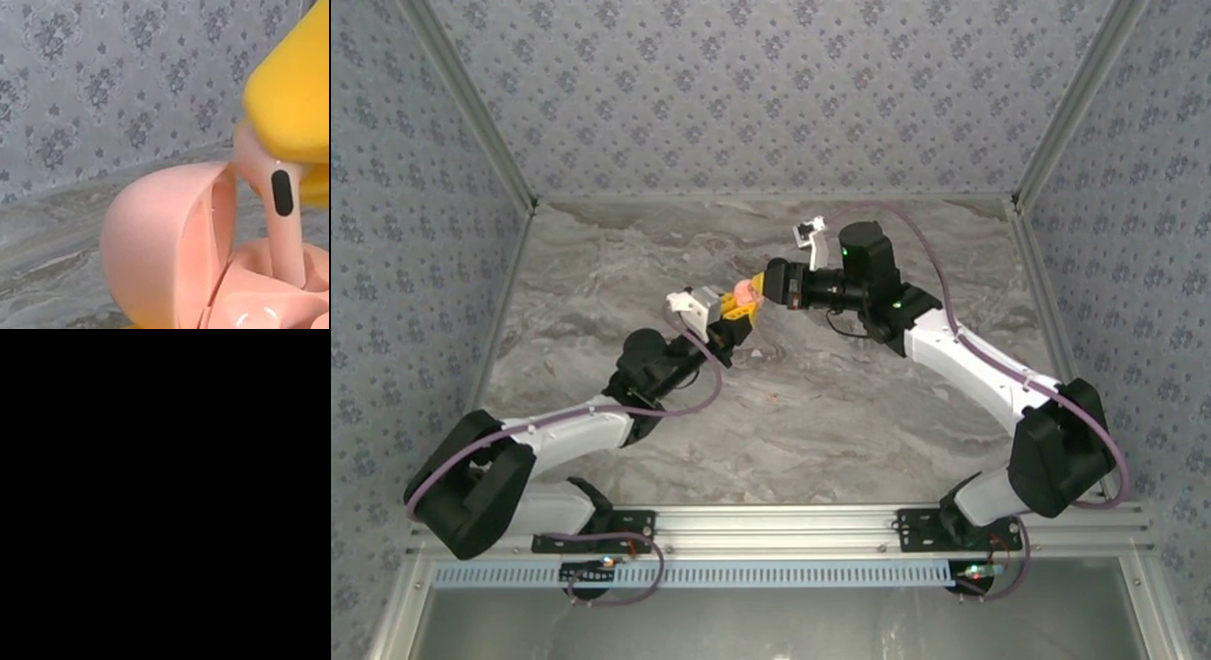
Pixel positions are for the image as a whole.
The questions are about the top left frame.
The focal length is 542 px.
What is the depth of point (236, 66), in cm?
78.0
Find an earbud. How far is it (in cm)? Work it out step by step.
Location: (282, 234)
Endpoints: (258, 138), (307, 280)
Size in pixels = sqrt((307 - 258)^2 + (280 - 138)^2) = 150 px
Real size: about 2.5 cm
Distance from the camera = focal length * real size / size in pixels = 542 * 2.5 / 150 = 9.0 cm
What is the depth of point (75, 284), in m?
0.455
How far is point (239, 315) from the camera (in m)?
0.078
